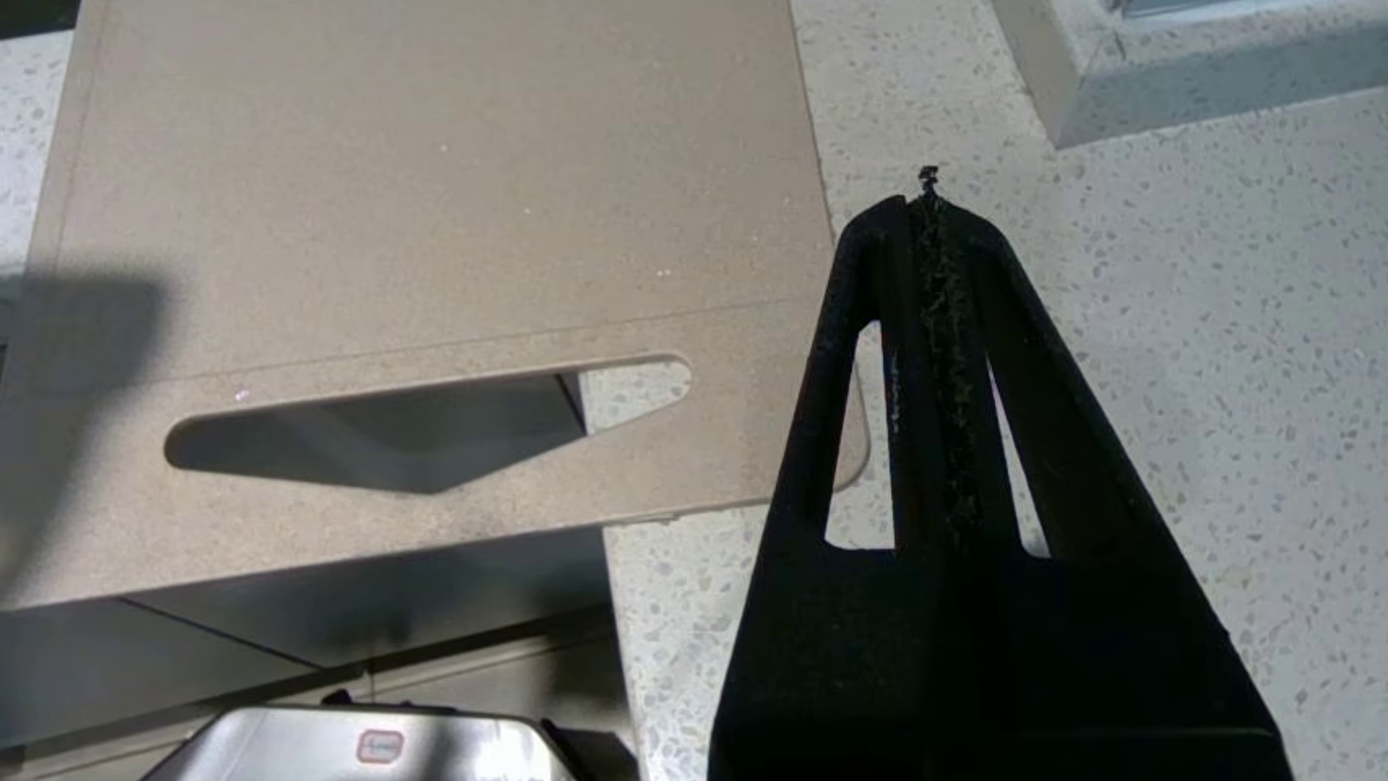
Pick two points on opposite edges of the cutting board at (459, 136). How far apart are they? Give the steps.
Physical size ≈ 25.1 cm
Edges: (49, 162), (807, 115)
Size in pixels = √((807 − 49)² + (162 − 115)²) = 759 px
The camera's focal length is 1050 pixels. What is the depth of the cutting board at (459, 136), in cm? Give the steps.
Depth = focal length × physical size ÷ size in pixels = 1050 × 25.1 ÷ 759 = 34.7 cm
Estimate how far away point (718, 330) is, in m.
0.314
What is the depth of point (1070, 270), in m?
0.326
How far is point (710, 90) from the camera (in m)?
0.356
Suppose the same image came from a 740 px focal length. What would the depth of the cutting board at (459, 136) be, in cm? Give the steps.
Depth = focal length × physical size ÷ size in pixels = 740 × 25.1 ÷ 759 = 24.5 cm
